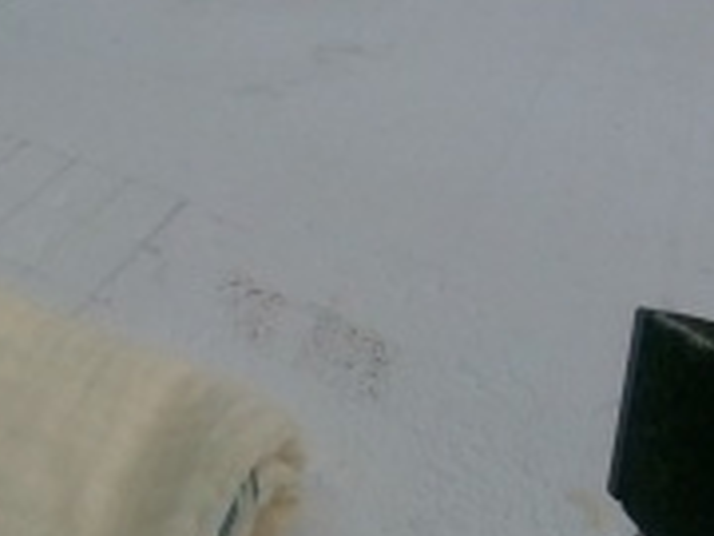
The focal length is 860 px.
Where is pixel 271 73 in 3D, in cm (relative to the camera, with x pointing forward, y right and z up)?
(30.9, -3.1, 6.8)

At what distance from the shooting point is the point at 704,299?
0.245 meters

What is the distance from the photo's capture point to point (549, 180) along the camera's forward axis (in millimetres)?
278

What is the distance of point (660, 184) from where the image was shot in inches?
11.19

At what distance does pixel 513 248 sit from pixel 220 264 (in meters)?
0.082

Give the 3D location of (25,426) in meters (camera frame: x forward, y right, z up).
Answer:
(0.160, -0.065, -0.031)

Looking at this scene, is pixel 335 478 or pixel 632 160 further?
pixel 632 160

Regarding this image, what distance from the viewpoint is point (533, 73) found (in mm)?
331

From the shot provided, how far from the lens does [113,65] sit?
0.299 metres

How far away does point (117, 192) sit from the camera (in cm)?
24.5

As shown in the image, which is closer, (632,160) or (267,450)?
(267,450)

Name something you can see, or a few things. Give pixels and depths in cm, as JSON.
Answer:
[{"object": "towel", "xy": [160, 510], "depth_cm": 14.4}]

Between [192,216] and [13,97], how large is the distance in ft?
0.288

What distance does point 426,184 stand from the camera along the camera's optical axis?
0.268m

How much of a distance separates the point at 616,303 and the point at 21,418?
15.5 cm

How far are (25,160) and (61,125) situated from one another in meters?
0.022

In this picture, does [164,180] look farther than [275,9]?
No

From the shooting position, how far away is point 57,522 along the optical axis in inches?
5.63
